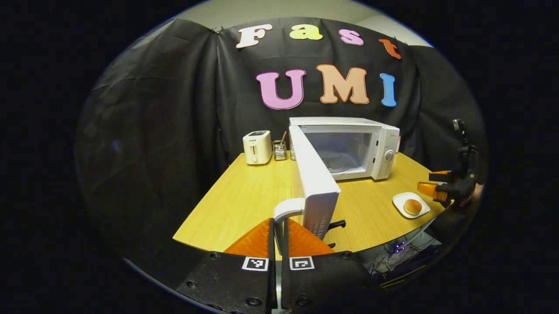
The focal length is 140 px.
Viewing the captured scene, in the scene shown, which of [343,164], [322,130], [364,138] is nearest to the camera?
[322,130]

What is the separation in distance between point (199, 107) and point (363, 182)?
0.919m

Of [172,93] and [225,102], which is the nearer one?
[172,93]

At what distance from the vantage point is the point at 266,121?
83.9cm

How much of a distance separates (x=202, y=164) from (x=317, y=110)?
76.2 centimetres

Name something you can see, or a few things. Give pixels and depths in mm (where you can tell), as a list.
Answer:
- wooden table [244, 200]: 435 mm
- white plate [411, 204]
- microwave door [313, 175]
- toaster [257, 147]: 664 mm
- small wire holder [279, 150]

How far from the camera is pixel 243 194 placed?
1.547 feet

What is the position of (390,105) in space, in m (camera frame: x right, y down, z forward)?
(0.770, -0.435, 0.663)

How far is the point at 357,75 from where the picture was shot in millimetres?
622

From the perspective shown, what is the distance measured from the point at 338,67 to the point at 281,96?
43.8 cm

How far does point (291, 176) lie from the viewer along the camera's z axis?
0.567m

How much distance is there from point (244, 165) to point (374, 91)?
0.983 metres

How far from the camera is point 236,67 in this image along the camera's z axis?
26.91 inches

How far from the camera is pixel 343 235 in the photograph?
261 millimetres

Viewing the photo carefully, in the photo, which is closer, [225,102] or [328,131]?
[328,131]

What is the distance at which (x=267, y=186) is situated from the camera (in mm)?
512

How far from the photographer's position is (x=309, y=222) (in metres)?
0.118

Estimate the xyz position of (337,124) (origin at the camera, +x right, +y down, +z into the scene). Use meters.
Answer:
(0.171, -0.120, 0.376)
